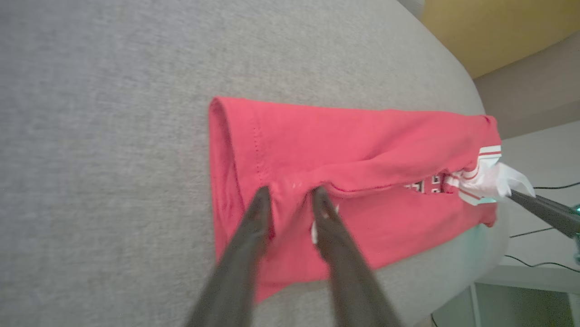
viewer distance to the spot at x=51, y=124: 88 mm
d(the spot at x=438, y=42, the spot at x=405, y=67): 236 mm
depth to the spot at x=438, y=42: 410 mm
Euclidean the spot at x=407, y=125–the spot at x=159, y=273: 216 mm
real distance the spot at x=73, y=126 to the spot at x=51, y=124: 8 mm
